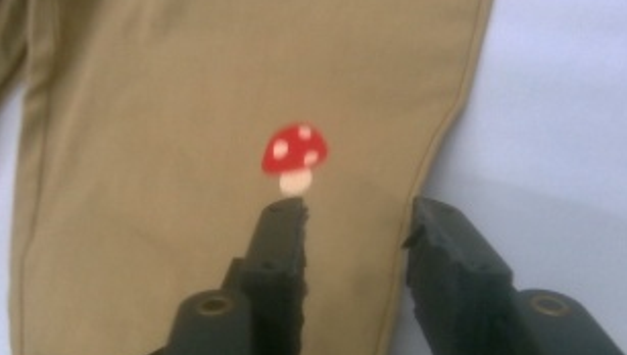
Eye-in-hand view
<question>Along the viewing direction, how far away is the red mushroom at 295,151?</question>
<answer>0.161 m.</answer>
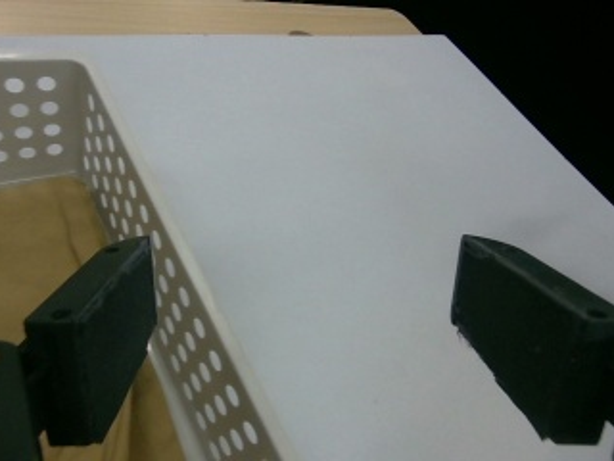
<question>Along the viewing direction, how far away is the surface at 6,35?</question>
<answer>0.303 m.</answer>
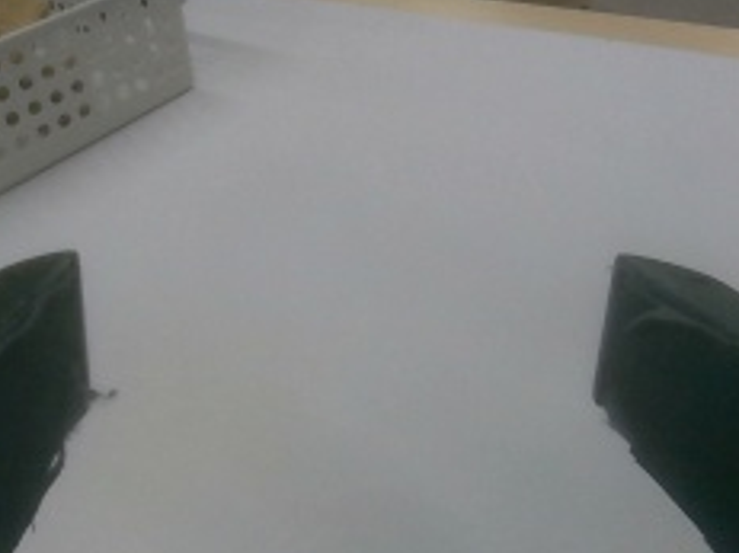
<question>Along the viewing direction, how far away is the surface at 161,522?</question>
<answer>0.215 m.</answer>
